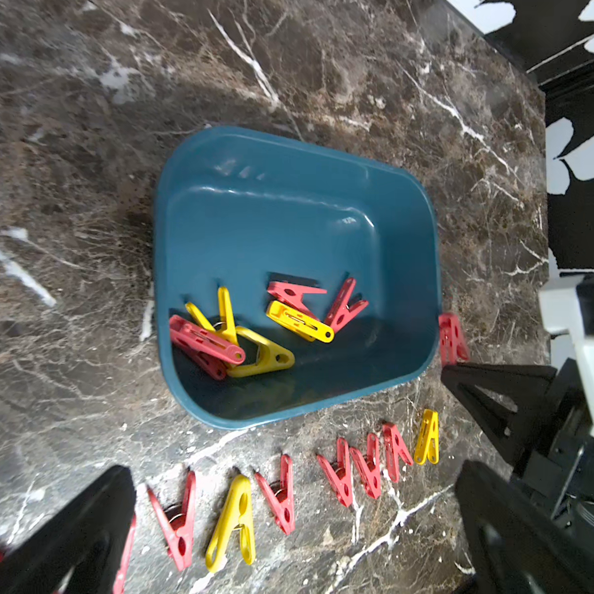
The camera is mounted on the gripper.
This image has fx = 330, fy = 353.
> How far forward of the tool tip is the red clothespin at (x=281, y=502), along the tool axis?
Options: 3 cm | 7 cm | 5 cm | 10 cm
10 cm
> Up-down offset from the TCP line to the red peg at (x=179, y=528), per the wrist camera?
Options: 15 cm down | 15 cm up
15 cm down
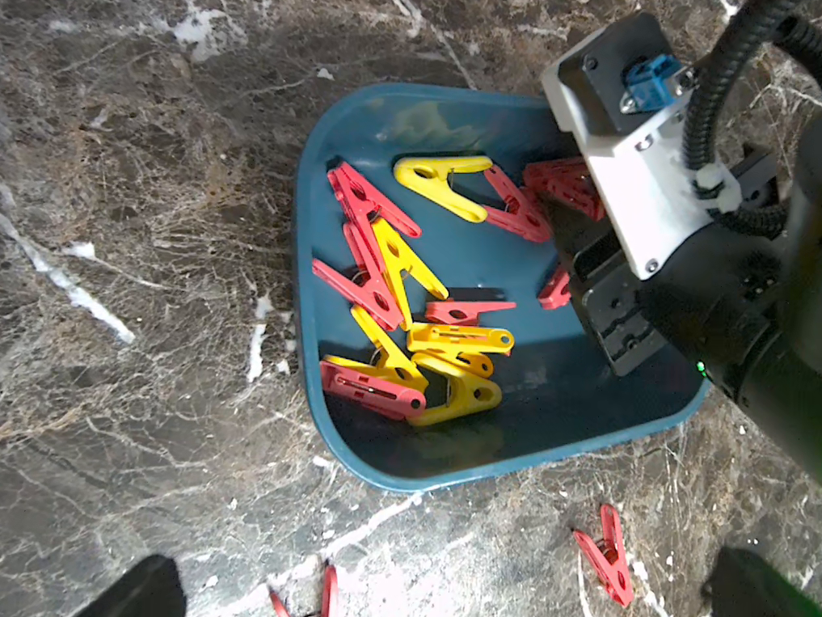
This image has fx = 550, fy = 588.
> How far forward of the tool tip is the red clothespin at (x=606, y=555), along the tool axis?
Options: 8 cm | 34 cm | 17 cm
17 cm
